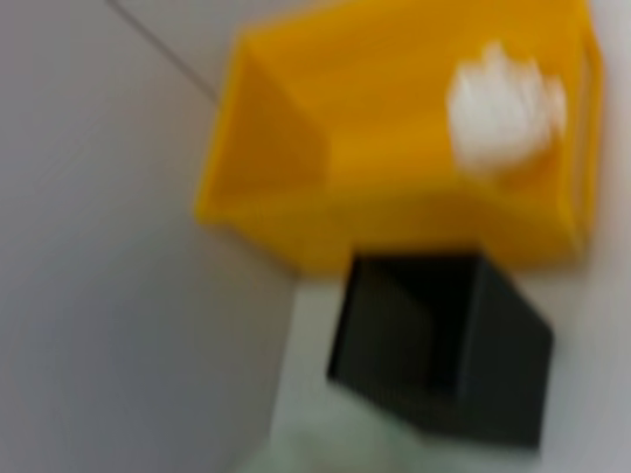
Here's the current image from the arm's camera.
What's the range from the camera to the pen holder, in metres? Close to 0.445 metres.
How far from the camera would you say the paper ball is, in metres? 0.430 metres from the camera.
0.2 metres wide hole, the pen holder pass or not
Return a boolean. true
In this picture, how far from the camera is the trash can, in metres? Estimated at 0.411 metres.
